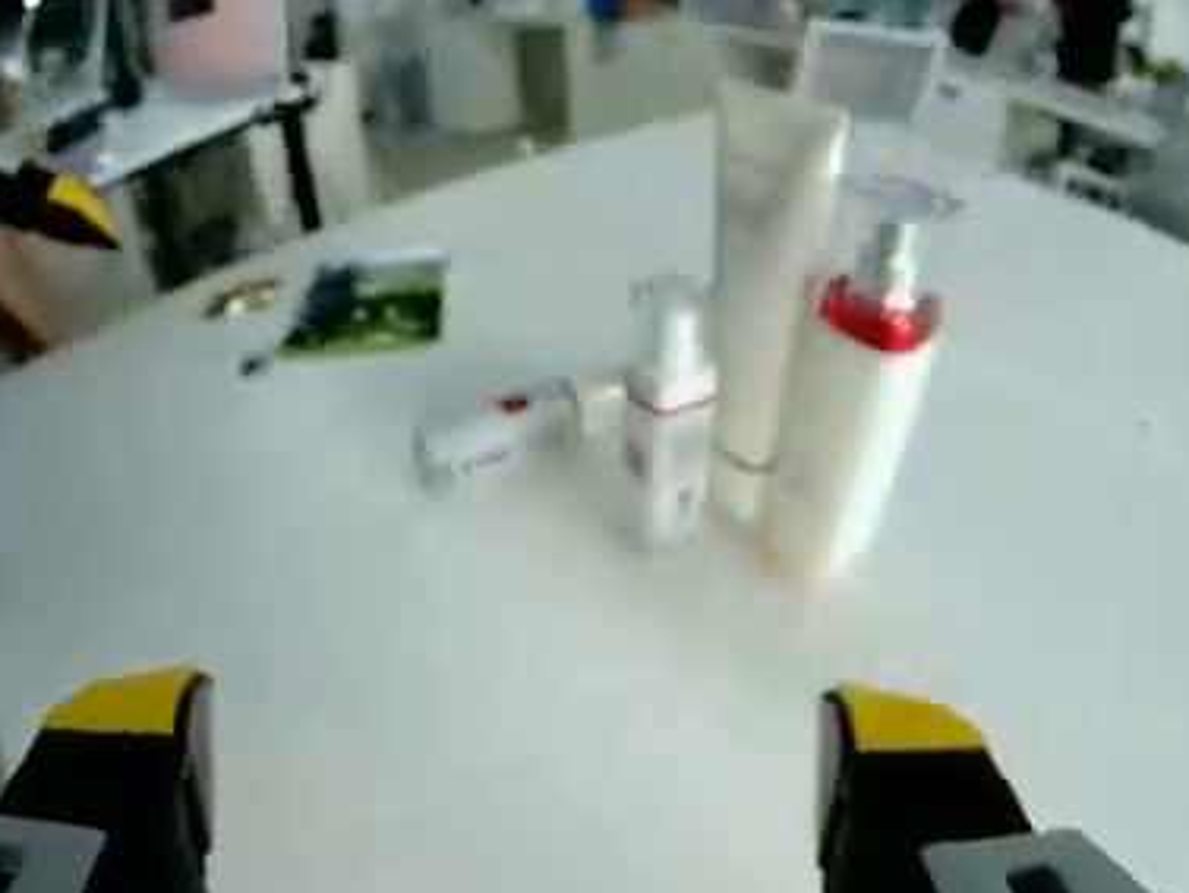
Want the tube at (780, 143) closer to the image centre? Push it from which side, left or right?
right
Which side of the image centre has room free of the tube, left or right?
left
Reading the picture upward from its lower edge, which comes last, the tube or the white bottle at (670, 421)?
the tube
